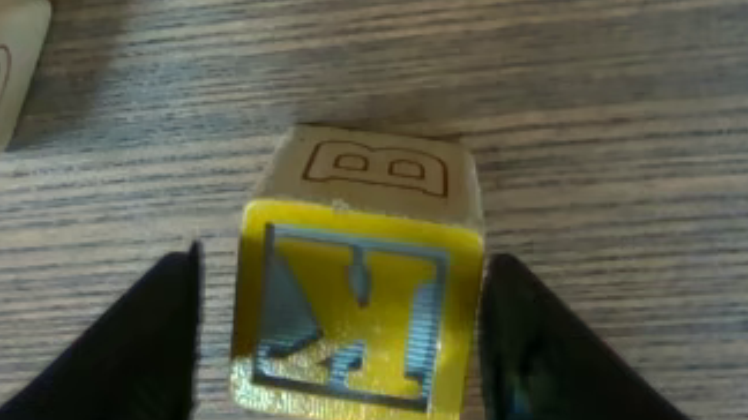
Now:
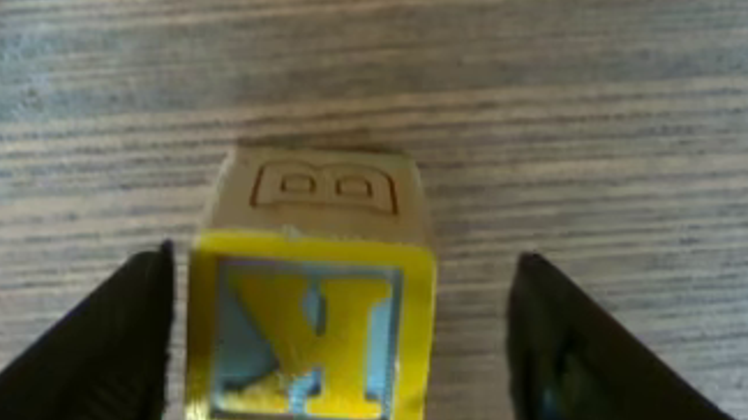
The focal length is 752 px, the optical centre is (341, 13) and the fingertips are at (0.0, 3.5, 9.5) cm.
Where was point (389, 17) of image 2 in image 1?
[514, 35]
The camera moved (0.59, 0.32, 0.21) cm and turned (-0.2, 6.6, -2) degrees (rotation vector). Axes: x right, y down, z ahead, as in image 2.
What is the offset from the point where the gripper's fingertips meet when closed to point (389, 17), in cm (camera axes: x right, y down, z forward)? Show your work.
Match in image 1: (514, 35)
Lens distortion: small
Corrected for the turn = (514, 35) rotated by (0.2, -6.6, 2) degrees = (424, 36)
Parallax in x = 424 - 389 = 35 px
Pixels from centre = 424 - 341 = 83 px
Depth = (focal length × move right - pixels from centre × move ahead) / parallax = (752 × 0.59 - 83 × 0.21) / 35 = (443.68 - 17.43) / 35 = 426.25 / 35 = 12.2 cm
Right of the camera = (x - centre x) × depth / focal length = (389 - 341) × 12.2 / 752 = 0.8 cm
Down from the camera = (y - centre y) × depth / focal length = (17 - 13) × 12.2 / 752 = 0.1 cm
Offset = (right, down, depth) - fingertips = (0.8, 0.1, 12.2) - (0.0, 3.5, 9.5) = (0.8, -3.4, 2.7) cm
Between the fingers? no
